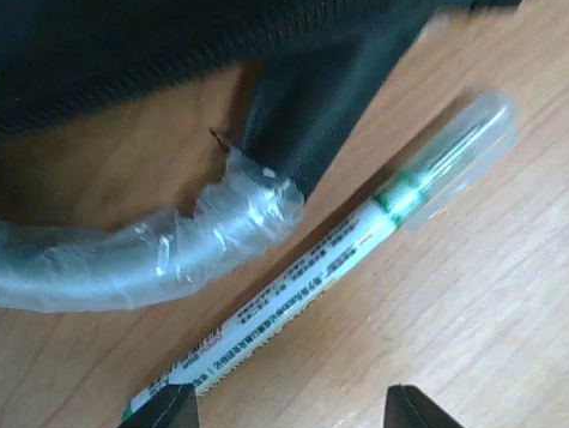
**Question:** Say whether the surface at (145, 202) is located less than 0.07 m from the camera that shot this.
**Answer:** No.

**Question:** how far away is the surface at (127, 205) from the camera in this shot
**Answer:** 0.134 m.

